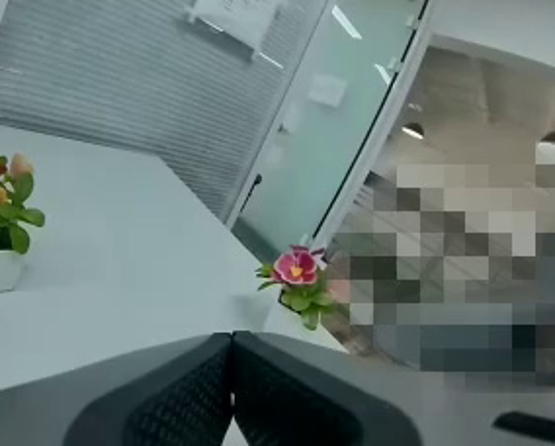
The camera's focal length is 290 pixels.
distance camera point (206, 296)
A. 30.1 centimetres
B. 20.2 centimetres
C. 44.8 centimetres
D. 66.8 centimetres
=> C
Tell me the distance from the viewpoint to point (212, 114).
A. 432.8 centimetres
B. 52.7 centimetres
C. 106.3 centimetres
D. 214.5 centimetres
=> C
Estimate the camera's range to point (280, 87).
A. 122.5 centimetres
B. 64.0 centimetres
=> A
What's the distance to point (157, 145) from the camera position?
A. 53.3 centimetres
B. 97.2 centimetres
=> B
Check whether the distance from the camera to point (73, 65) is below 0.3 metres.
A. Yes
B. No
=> B
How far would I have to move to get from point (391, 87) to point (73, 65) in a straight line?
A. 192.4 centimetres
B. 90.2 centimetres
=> A
